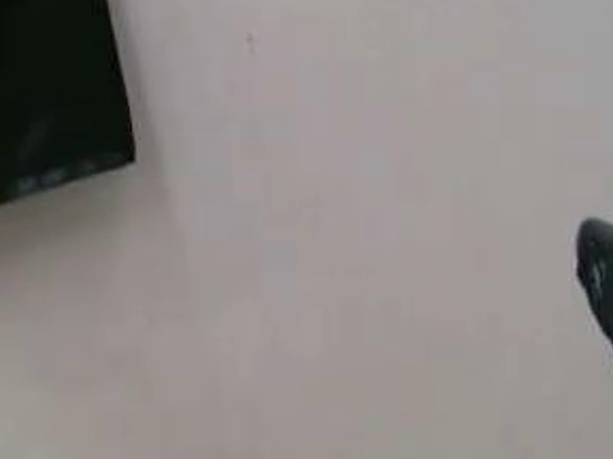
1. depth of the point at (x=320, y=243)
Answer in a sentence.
The estimated depth of the point at (x=320, y=243) from the camera is 0.558 m.
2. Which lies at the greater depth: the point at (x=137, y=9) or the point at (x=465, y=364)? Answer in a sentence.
Of the point at (x=137, y=9) and the point at (x=465, y=364), the one farther from the camera is the point at (x=465, y=364).
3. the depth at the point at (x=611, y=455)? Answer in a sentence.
The point at (x=611, y=455) is at a depth of 0.663 m.
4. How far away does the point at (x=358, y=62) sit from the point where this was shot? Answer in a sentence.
Looking through the camera, the point at (x=358, y=62) is about 0.508 m away.
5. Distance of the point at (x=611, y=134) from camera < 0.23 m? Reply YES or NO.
NO
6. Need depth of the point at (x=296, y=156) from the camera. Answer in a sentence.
The distance from the camera to the point at (x=296, y=156) comes out to 0.530 m.
